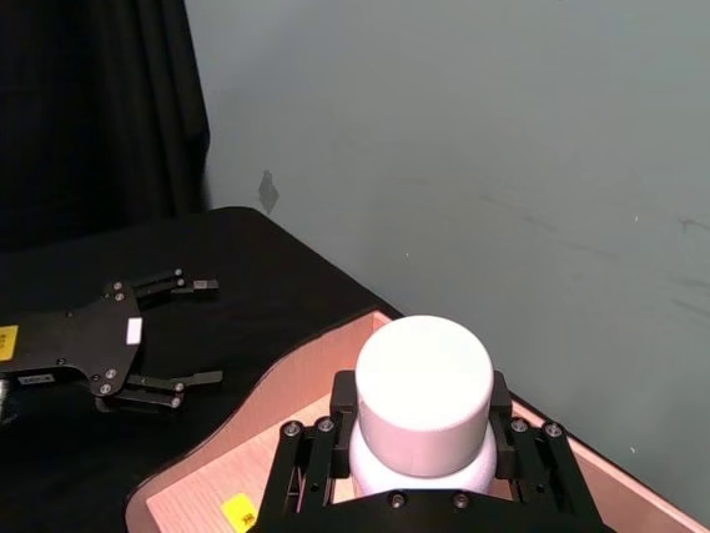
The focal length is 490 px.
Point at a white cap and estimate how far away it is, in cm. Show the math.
Location: (426, 391)
Edges: (424, 316), (424, 477)
Span in pixels = 477 - 316 = 161 px
Real span ≈ 4.2 cm
Distance from the camera = focal length * real span / span in pixels = 490 * 4.2 / 161 = 12.8 cm
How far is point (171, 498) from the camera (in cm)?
28.0
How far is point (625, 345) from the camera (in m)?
0.395
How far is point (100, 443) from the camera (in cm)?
40.8
